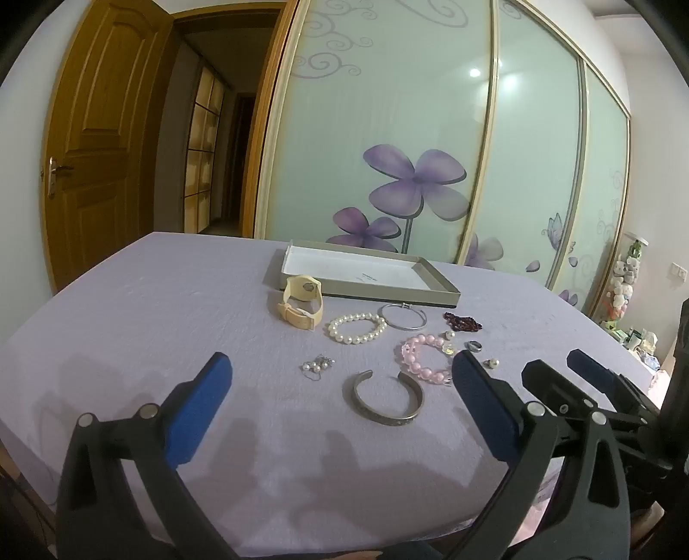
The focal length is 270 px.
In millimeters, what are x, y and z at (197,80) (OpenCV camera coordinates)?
(-1440, -1976, 1742)

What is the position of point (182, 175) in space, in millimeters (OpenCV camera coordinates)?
(-1589, -1042, 2102)

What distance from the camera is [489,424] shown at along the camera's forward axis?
2.81 inches

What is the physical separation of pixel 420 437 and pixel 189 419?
182mm

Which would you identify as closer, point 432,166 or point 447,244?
point 432,166

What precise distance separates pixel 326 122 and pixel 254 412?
885mm

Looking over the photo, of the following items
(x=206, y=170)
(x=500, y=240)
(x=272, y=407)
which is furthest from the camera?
(x=206, y=170)

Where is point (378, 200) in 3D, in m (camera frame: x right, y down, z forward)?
(0.128, -0.294, 0.927)

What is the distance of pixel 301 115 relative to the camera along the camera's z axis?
0.765 m

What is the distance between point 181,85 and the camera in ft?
4.821

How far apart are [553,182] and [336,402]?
151.2 cm

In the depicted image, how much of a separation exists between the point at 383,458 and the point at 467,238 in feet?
3.414

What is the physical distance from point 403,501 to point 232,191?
4.060 metres

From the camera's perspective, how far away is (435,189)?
3.068 feet

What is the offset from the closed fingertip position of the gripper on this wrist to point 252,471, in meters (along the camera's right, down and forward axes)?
(-0.060, 0.091, 0.004)

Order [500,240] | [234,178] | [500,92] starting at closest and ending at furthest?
[500,92] < [500,240] < [234,178]

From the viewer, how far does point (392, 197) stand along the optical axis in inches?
36.58

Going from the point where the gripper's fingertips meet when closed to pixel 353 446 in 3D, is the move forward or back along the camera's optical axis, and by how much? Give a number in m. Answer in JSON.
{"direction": "forward", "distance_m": 0.039}

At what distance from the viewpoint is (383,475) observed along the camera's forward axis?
0.486 ft

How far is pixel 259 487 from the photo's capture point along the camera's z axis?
124mm

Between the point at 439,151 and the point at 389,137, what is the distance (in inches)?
8.15

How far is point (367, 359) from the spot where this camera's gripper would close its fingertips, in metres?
0.150

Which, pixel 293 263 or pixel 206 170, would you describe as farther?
pixel 206 170

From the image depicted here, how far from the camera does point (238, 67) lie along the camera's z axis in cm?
239.6

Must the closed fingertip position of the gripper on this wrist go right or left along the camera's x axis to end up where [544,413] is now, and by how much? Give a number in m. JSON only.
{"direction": "right", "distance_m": 0.064}

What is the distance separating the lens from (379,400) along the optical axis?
0.218 meters

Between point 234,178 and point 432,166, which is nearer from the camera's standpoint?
point 432,166
